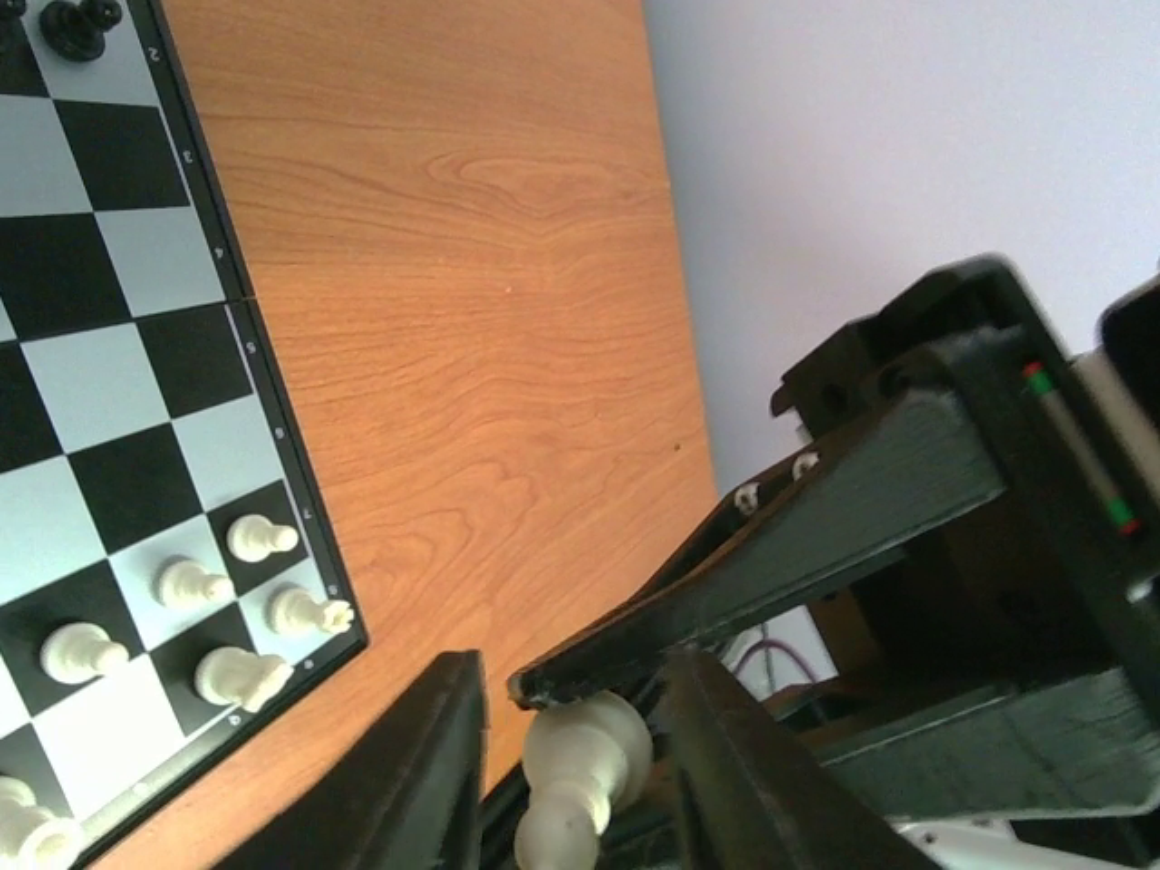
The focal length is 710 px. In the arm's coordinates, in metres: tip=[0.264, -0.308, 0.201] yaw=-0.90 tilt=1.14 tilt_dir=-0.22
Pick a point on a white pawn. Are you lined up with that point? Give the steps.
White pawn: at (78, 653)
Spot straight below the gripper: (536, 689)
Gap right in the image ≈ 0.013 m (measured parallel to the ground, though from here the point appears left of the landing spot)
Gap up in the image ≈ -0.006 m (measured parallel to the ground, though from here the point appears above the landing spot)
Image right, in the arm's axes = (cos(yaw), sin(yaw)) = (cos(-0.90), sin(-0.90)) = (0.622, -0.783)
Image up, in the arm's axes = (-sin(yaw), cos(yaw)) = (0.783, 0.622)
Move = gap right * image right + gap up * image up = 0.013 * (0.622, -0.783) + (-0.006) * (0.783, 0.622) = (0.003, -0.014) m
Target = tip + move = (0.264, -0.308) + (0.003, -0.014) = (0.267, -0.322) m
Length of the move = sqrt(0.003^2 + (-0.014)^2) = 0.014 m
Lined up (within 0.02 m)? 0.014 < 0.02, so yes
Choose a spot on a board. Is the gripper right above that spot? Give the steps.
Board: at (151, 434)
Spot straight below the gripper: (536, 689)
Gap right in the image ≈ 0.031 m (measured parallel to the ground, though from here the point appears left of the landing spot)
Gap up in the image ≈ 0.056 m
Image right, in the arm's axes = (cos(yaw), sin(yaw)) = (cos(-0.90), sin(-0.90)) = (0.622, -0.783)
Image up, in the arm's axes = (-sin(yaw), cos(yaw)) = (0.783, 0.622)
Move = gap right * image right + gap up * image up = 0.031 * (0.622, -0.783) + 0.056 * (0.783, 0.622) = (0.063, 0.011) m
Target = tip + move = (0.264, -0.308) + (0.063, 0.011) = (0.327, -0.297) m
Length of the move = sqrt(0.063^2 + 0.011^2) = 0.064 m
Lined up (within 0.02 m)? 0.064 >= 0.02, so no
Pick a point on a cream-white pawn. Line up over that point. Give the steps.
Cream-white pawn: at (243, 678)
Spot straight below the gripper: (536, 689)
Gap right in the image ≈ 0.056 m (measured parallel to the ground, though from here the point appears left of the landing spot)
Gap up in the image ≈ -0.018 m
Image right, in the arm's axes = (cos(yaw), sin(yaw)) = (cos(-0.90), sin(-0.90)) = (0.622, -0.783)
Image up, in the arm's axes = (-sin(yaw), cos(yaw)) = (0.783, 0.622)
Move = gap right * image right + gap up * image up = 0.056 * (0.622, -0.783) + (-0.018) * (0.783, 0.622) = (0.021, -0.055) m
Target = tip + move = (0.264, -0.308) + (0.021, -0.055) = (0.285, -0.363) m
Length of the move = sqrt(0.021^2 + (-0.055)^2) = 0.059 m
Lined up before moving (within 0.02 m)? 0.059 >= 0.02, so no
